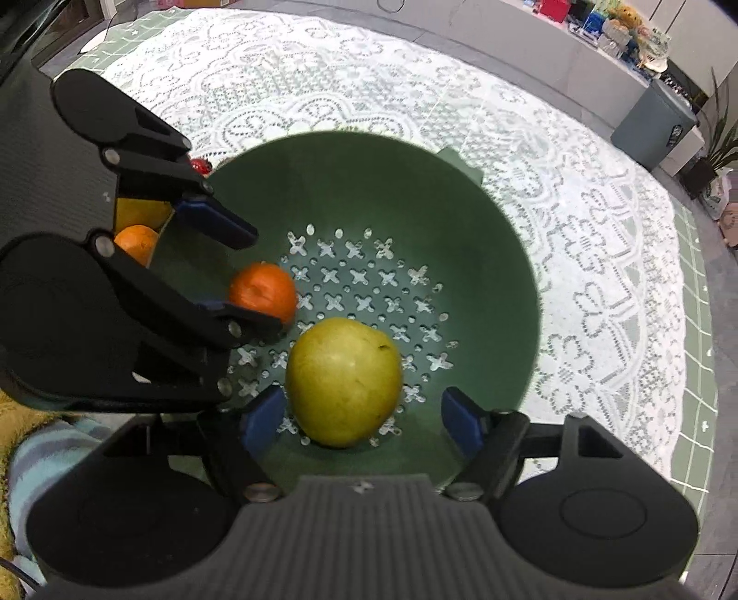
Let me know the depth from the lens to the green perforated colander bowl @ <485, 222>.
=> Approx. 187 millimeters
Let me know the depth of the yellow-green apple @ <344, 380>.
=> Approx. 138 millimeters
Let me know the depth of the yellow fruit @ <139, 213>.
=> Approx. 203 millimeters
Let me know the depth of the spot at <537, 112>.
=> Approx. 362 millimeters
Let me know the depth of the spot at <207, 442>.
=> Approx. 75 millimeters
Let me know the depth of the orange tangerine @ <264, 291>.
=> Approx. 186 millimeters
